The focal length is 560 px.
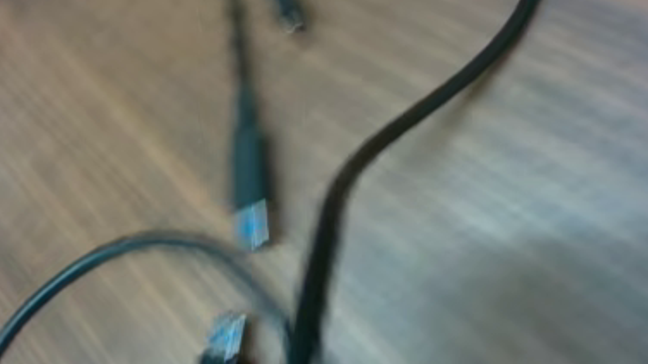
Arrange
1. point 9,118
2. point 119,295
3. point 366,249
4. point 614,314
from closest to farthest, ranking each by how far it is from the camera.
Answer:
point 614,314 → point 366,249 → point 119,295 → point 9,118

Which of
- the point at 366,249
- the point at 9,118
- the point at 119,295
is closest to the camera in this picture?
the point at 366,249

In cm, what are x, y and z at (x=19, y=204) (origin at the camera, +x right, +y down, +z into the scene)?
(-11.9, 0.9, 21.4)

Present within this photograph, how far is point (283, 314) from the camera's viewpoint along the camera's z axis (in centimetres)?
17.1

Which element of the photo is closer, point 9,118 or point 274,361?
point 274,361

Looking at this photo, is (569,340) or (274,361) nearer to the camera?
(569,340)

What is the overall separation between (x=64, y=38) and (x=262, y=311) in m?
0.138

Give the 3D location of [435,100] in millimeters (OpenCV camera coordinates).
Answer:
(32, -23, 168)

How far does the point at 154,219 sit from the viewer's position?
0.633ft

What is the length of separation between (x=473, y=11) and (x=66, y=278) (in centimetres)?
16.6

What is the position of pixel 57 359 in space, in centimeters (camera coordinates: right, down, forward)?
(-9.7, 6.5, 19.4)

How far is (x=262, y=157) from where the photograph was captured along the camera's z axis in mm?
183

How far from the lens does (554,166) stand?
156mm

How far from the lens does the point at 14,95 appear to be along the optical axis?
226 mm

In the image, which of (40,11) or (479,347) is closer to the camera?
(479,347)

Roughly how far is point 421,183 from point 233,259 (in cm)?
6.5

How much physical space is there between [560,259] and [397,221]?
0.149ft

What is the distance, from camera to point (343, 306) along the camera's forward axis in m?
0.166

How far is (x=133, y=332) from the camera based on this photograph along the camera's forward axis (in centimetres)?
18.7

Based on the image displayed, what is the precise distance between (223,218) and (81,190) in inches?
2.42

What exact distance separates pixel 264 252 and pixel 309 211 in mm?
20

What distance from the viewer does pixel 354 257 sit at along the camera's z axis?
168mm

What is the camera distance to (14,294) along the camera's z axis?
207 millimetres
